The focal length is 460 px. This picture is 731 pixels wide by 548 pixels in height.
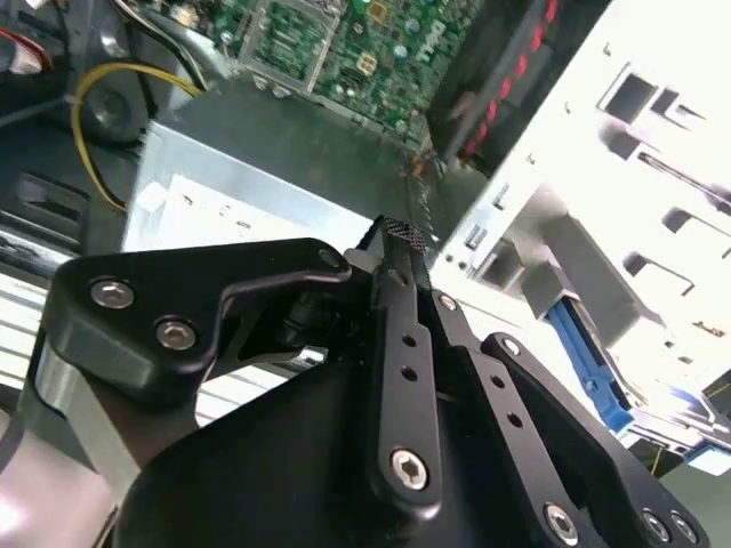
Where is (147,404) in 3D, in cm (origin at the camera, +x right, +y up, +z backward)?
(-3.3, -2.0, -6.8)

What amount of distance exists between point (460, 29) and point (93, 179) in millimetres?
257

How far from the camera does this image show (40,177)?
0.707ft

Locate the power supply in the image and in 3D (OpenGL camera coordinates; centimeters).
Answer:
(230,182), at (-6.0, 4.1, -20.5)

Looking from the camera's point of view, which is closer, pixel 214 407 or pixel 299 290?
pixel 299 290

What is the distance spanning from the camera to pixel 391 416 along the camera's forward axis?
0.231 feet

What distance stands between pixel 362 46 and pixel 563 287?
238 millimetres

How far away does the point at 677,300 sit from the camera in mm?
406

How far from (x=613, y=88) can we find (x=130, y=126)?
1.122ft

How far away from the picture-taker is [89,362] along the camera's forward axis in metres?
0.067

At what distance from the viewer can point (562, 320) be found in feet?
1.182

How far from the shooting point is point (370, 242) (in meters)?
0.157

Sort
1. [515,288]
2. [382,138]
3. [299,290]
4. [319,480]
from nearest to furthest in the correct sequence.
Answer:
[319,480] → [299,290] → [382,138] → [515,288]

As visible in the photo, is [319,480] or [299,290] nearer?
[319,480]

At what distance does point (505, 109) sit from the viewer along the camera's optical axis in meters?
0.179

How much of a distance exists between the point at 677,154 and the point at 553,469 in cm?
35.3

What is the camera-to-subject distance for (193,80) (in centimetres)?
30.8

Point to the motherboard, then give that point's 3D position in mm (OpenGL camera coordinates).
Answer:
(344, 46), at (-13, 149, -298)

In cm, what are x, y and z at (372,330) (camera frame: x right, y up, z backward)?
(0.2, -1.2, -9.4)
